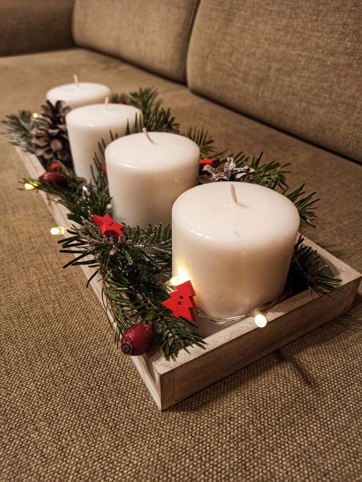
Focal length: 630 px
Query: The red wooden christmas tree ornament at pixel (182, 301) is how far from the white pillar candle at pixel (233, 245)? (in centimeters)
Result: The white pillar candle at pixel (233, 245) and the red wooden christmas tree ornament at pixel (182, 301) are 5 centimeters apart.
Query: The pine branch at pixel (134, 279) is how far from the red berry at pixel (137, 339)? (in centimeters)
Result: The red berry at pixel (137, 339) and the pine branch at pixel (134, 279) are 7 centimeters apart.
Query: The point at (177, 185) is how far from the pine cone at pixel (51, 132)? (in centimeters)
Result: The pine cone at pixel (51, 132) and the point at (177, 185) are 20 centimeters apart.
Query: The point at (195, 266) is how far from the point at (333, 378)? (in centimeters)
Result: The point at (333, 378) and the point at (195, 266) are 11 centimeters apart.
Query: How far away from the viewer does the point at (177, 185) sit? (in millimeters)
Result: The point at (177, 185) has a depth from the camera of 450 millimeters.
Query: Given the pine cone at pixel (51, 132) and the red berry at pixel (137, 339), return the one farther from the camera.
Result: Out of the pine cone at pixel (51, 132) and the red berry at pixel (137, 339), the one further from the camera is the pine cone.
